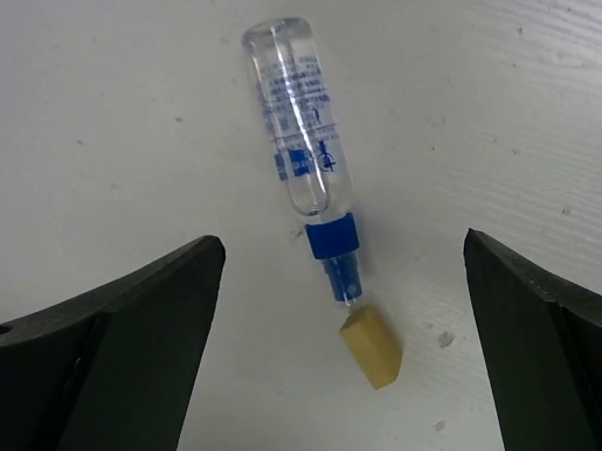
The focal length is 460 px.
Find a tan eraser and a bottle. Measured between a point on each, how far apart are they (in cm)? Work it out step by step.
Tan eraser: at (368, 338), depth ≈ 21.4 cm
Bottle: at (279, 46), depth ≈ 21.2 cm
Gap in the image plane ≈ 14.1 cm
Depth gap = 21.4 - 21.2 = 0.2 cm
Distance = sqrt(gap in the image plane^2 + depth gap^2) = sqrt(14.1^2 + 0.2^2) = 14.1 cm
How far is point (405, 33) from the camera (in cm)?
21.2
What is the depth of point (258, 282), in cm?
24.3
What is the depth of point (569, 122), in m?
0.201
